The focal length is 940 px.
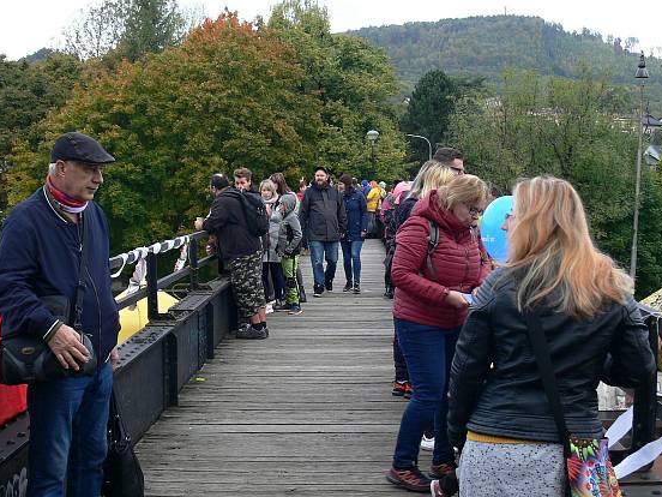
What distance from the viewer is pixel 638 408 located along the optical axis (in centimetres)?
400

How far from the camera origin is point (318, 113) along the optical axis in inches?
1827

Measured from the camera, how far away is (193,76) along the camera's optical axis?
1631 inches

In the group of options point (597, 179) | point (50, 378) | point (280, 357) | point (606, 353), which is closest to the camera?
point (606, 353)

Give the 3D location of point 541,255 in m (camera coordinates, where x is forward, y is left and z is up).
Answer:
(3.06, -0.69, -0.02)

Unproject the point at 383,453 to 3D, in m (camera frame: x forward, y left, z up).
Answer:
(6.47, -0.36, -1.41)

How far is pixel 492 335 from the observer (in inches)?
121

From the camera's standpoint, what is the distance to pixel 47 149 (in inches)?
1762

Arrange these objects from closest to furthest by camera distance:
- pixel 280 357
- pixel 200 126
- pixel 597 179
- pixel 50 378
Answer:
1. pixel 50 378
2. pixel 280 357
3. pixel 200 126
4. pixel 597 179

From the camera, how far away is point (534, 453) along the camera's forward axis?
118 inches

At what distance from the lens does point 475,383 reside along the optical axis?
312 cm

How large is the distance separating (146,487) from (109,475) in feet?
4.37

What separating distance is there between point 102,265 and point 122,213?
129 ft

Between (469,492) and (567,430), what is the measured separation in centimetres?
39

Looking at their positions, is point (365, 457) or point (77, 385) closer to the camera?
point (77, 385)

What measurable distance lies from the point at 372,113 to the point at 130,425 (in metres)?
54.2

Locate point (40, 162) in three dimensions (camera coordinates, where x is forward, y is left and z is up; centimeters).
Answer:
(4471, 1381, 408)

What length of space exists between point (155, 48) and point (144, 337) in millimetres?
63517

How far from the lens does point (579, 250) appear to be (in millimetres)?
3052

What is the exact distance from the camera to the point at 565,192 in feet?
10.3

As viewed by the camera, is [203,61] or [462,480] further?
[203,61]

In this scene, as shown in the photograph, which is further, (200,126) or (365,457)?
(200,126)

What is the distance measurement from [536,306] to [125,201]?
40971 mm
